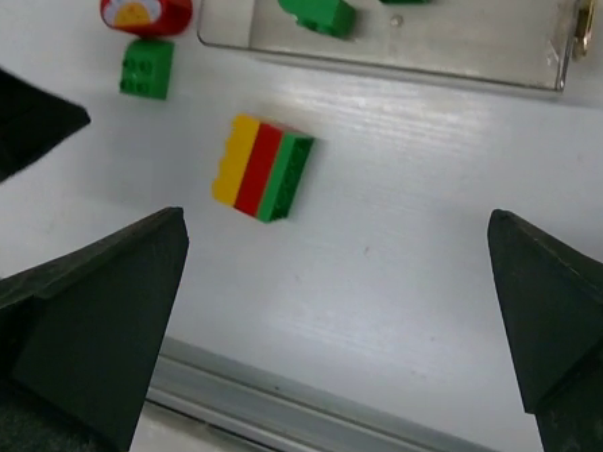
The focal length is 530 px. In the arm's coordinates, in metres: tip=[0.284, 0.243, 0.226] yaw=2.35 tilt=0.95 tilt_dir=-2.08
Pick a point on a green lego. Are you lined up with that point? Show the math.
Green lego: at (324, 14)
Spot straight below the gripper: (465, 192)
Offset right in the picture ≈ -0.082 m
Offset up in the picture ≈ 0.113 m
Picture right, in the arm's axes = (cos(yaw), sin(yaw)) = (cos(2.35), sin(2.35)) = (-0.703, 0.711)
Picture up, in the arm's axes = (-sin(yaw), cos(yaw)) = (-0.711, -0.703)
Move = offset right × picture right + offset up × picture up = -0.082 × (-0.703, 0.711) + 0.113 × (-0.711, -0.703) = (-0.023, -0.138) m
New position = tip + move = (0.284, 0.243) + (-0.023, -0.138) = (0.261, 0.105) m
Length of the move = √((-0.023)² + (-0.138)²) = 0.140 m
Lined up (within 0.02 m)? 0.140 ≥ 0.02, so no
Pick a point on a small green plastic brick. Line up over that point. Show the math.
Small green plastic brick: at (147, 61)
Spot straight below the gripper: (465, 192)
Offset right in the picture ≈ -0.235 m
Offset up in the picture ≈ 0.096 m
Picture right, in the arm's axes = (cos(yaw), sin(yaw)) = (cos(2.35), sin(2.35)) = (-0.703, 0.711)
Picture up, in the arm's axes = (-sin(yaw), cos(yaw)) = (-0.711, -0.703)
Move = offset right × picture right + offset up × picture up = -0.235 × (-0.703, 0.711) + 0.096 × (-0.711, -0.703) = (0.097, -0.235) m
New position = tip + move = (0.284, 0.243) + (0.097, -0.235) = (0.381, 0.008) m
Length of the move = √(0.097² + (-0.235)²) = 0.254 m
Lined up before the move (within 0.02 m)? 0.254 ≥ 0.02, so no
